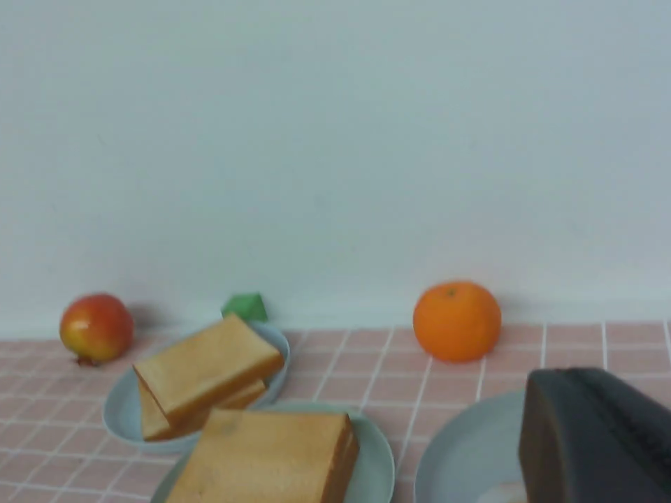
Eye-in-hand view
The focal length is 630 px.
Query: Pixel <300, 478> or pixel <168, 439>, which one's closer?
Result: pixel <300, 478>
Query: The grey-blue egg plate at <464, 455> or pixel <368, 363>, which one's closer?
Result: the grey-blue egg plate at <464, 455>
Query: Pixel <534, 22> or pixel <245, 269>, which one's closer?
Result: pixel <534, 22>
Query: the depth at pixel <556, 106>? Roughly is fine.
Result: approximately 20 in
